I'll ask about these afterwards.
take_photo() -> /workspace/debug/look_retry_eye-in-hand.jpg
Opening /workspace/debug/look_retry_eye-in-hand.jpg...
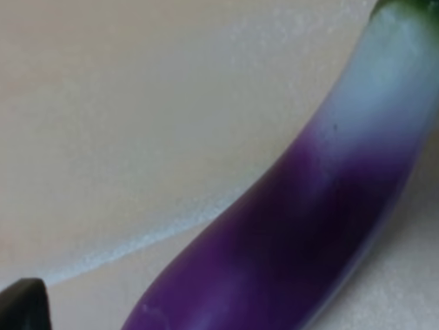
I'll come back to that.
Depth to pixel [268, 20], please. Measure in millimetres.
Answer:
197 millimetres
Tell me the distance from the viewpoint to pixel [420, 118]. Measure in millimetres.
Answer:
161 millimetres
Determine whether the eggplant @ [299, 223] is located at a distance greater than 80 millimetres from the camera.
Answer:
yes
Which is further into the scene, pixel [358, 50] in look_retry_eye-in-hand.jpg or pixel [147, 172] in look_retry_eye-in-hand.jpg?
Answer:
pixel [147, 172] in look_retry_eye-in-hand.jpg
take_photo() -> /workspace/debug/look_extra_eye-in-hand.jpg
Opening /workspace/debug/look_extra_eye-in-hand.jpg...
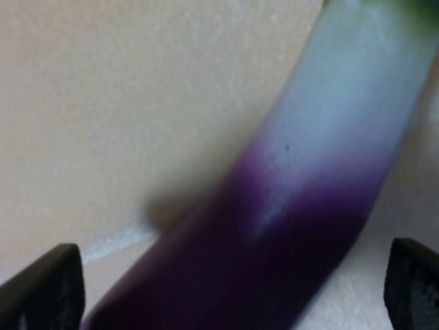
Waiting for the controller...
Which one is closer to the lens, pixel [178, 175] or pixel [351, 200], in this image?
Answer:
pixel [351, 200]
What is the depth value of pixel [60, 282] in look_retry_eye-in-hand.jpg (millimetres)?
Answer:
237 millimetres
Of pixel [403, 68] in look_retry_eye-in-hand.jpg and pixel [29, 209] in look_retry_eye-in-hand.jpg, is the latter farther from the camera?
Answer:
yes
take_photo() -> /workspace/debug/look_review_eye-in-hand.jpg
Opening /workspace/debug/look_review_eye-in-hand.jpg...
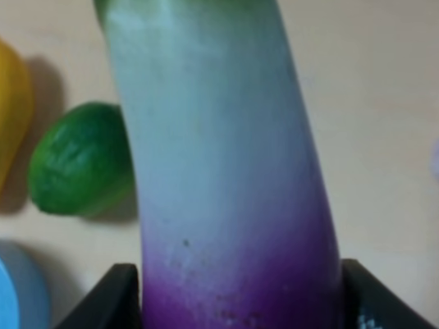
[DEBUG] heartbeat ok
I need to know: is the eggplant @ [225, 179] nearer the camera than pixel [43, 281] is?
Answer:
yes
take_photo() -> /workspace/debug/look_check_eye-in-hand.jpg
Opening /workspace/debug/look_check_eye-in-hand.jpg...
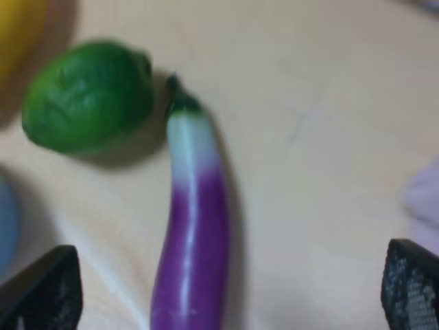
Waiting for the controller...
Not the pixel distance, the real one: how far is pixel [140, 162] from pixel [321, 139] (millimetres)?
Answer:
130 millimetres
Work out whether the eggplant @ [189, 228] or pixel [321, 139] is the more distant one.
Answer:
pixel [321, 139]
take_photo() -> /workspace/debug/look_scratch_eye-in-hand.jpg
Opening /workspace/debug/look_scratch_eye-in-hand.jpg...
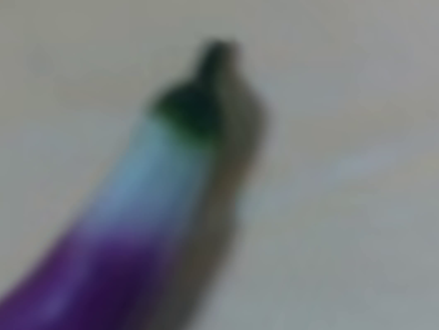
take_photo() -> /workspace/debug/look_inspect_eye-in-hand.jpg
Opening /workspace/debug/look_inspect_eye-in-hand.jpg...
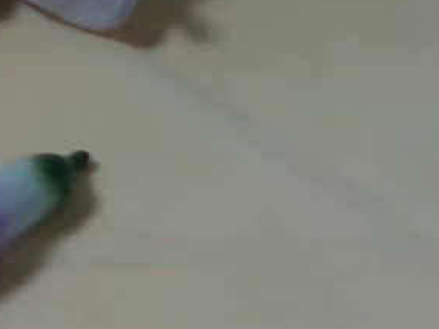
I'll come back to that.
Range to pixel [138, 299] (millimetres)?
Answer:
438 millimetres
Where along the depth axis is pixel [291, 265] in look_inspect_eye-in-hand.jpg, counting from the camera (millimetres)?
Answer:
454 millimetres
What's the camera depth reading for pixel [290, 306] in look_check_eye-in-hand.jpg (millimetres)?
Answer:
300 millimetres
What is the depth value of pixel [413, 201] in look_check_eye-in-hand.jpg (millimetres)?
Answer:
291 millimetres
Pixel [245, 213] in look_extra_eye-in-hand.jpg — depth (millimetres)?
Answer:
109 millimetres
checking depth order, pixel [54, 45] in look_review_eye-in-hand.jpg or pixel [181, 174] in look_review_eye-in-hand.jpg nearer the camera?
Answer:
pixel [181, 174] in look_review_eye-in-hand.jpg
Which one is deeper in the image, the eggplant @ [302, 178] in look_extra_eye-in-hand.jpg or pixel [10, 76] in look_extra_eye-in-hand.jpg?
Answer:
pixel [10, 76] in look_extra_eye-in-hand.jpg
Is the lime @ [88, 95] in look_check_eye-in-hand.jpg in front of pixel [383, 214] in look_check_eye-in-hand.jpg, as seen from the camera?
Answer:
yes
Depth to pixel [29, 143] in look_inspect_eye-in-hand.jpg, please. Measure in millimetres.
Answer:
490 millimetres
